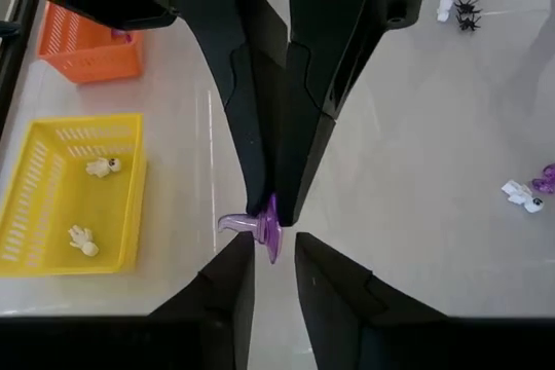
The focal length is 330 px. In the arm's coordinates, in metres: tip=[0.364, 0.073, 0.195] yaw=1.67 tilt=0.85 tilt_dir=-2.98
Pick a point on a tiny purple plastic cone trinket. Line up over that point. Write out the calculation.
Tiny purple plastic cone trinket: pixel (545, 184)
Spot straight below the gripper: (276, 246)
Error right in the picture ≈ 0.267 m
Error up in the picture ≈ 0.121 m
Picture right, in the arm's axes = (cos(yaw), sin(yaw)) = (cos(1.67), sin(1.67)) = (-0.099, 0.995)
Picture up, in the arm's axes = (-sin(yaw), cos(yaw)) = (-0.995, -0.099)
Move = error right * picture right + error up * picture up = 0.267 * (-0.099, 0.995) + 0.121 * (-0.995, -0.099) = (-0.147, 0.254) m
Target = tip + move = (0.364, 0.073) + (-0.147, 0.254) = (0.217, 0.327) m
Distance to move = sqrt((-0.147)^2 + 0.254^2) = 0.293 m
Lined up before moving (within 0.02 m)? 0.293 >= 0.02, so no
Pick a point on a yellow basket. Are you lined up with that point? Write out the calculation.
Yellow basket: pixel (61, 198)
Spot straight below the gripper: (276, 246)
Error right in the picture ≈ -0.213 m
Error up in the picture ≈ 0.118 m
Picture right, in the arm's axes = (cos(yaw), sin(yaw)) = (cos(1.67), sin(1.67)) = (-0.099, 0.995)
Picture up, in the arm's axes = (-sin(yaw), cos(yaw)) = (-0.995, -0.099)
Move = error right * picture right + error up * picture up = -0.213 * (-0.099, 0.995) + 0.118 * (-0.995, -0.099) = (-0.096, -0.224) m
Target = tip + move = (0.364, 0.073) + (-0.096, -0.224) = (0.268, -0.151) m
Distance to move = sqrt((-0.096)^2 + (-0.224)^2) = 0.244 m
Lined up (within 0.02 m)? 0.244 >= 0.02, so no
